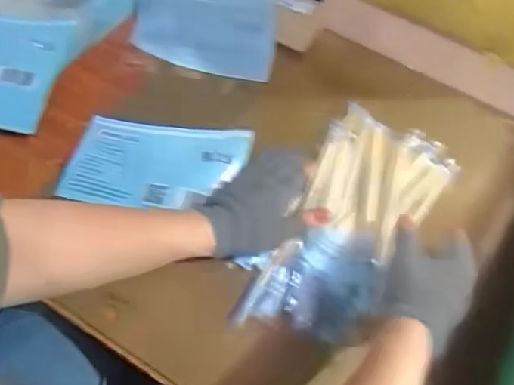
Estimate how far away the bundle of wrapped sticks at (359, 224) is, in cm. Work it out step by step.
Endpoints: (362, 108), (237, 325)
Physical size ≈ 26.9 cm
Apparent size = √((362 − 237)² + (325 − 108)²) = 250 px
Focal length ≈ 530 px
Distance = focal length × physical size ÷ apparent size = 530 × 26.9 ÷ 250 = 57.0 cm
